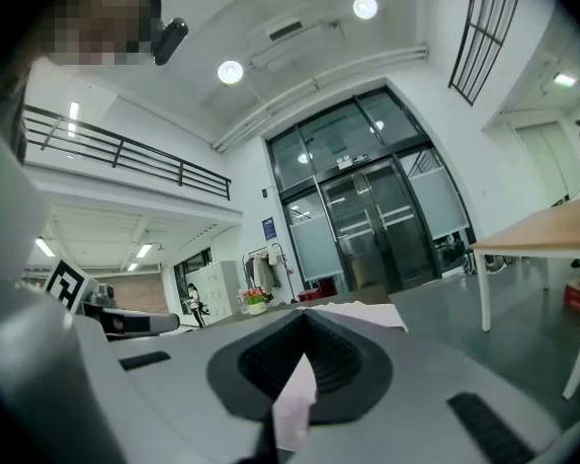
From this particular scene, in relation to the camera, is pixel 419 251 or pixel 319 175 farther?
pixel 319 175

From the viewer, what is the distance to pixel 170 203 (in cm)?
222.7

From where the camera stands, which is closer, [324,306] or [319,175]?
[324,306]

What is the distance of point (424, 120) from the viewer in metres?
1.904

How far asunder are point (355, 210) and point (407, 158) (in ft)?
4.962

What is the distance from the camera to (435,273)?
194.5 cm

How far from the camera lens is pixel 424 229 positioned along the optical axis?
6.865 feet

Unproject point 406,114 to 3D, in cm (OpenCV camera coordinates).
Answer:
(250.4, -263.6, 234.1)

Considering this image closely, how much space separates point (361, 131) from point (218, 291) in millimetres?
4895

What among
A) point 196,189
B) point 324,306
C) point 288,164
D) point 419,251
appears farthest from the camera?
point 288,164

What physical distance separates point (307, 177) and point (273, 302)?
9.250ft

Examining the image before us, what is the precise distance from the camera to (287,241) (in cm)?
317.4

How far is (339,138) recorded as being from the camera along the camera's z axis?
10.020ft

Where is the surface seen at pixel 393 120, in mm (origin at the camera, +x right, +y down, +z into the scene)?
(2212, -2505, 2497)

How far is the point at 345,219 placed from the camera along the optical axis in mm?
2807

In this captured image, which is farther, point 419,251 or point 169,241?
point 169,241

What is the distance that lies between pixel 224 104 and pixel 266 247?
12.823ft

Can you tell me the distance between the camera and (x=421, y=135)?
6.866 ft

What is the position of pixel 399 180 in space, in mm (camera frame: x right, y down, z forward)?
(2005, -968, 2358)

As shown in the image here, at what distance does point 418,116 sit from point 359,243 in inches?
115.42

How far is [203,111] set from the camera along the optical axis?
3.224 meters

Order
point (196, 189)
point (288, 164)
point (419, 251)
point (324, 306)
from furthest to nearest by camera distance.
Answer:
point (288, 164)
point (196, 189)
point (419, 251)
point (324, 306)

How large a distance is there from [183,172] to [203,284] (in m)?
2.670
